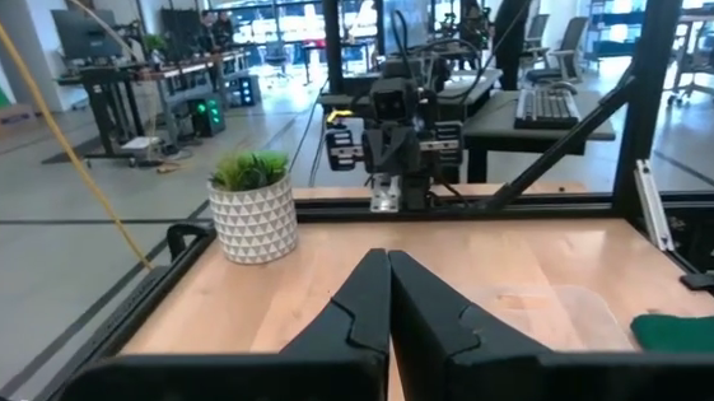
(1) Which has the lower depth value, the spot at pixel (493, 166) or the spot at pixel (587, 129)?
Solution: The spot at pixel (587, 129).
(2) What's the camera's distance to the spot at pixel (602, 4)?
Solution: About 15.2 feet.
(3) Check: the spot at pixel (335, 224) nearer than 3 feet to camera? Yes or no?
Solution: Yes.
(4) From the camera's point of view, is the spot at pixel (115, 205) or the spot at pixel (127, 166) farther away?
Solution: The spot at pixel (127, 166).
(5) Report the depth value at the spot at pixel (47, 265).
Solution: About 7.8 feet.
